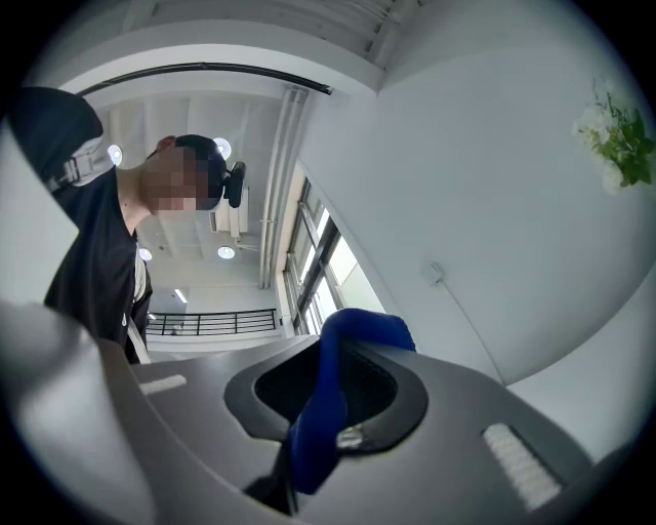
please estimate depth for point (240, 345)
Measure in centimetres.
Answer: 402.2 centimetres
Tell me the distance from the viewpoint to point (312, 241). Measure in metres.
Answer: 2.540 metres
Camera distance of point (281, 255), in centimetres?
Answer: 453.4 centimetres
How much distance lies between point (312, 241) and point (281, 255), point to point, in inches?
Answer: 91.3 inches
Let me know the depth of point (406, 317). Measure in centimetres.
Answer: 74.6 centimetres
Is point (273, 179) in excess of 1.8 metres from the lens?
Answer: Yes
